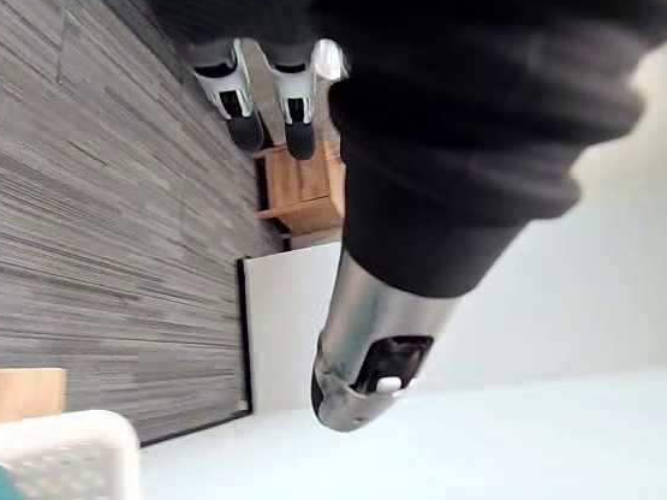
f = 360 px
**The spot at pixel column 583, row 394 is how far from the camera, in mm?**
That's 878 millimeters.

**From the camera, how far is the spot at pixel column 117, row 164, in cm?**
About 96.1 centimeters from the camera.

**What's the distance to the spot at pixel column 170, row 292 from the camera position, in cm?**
Somewhere near 106.4 centimeters.

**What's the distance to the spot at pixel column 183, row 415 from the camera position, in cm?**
Looks like 103.7 centimeters.

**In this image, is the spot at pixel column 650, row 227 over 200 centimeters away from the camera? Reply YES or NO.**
NO

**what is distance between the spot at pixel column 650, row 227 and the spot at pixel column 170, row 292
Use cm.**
It comes to 147.7 centimeters.

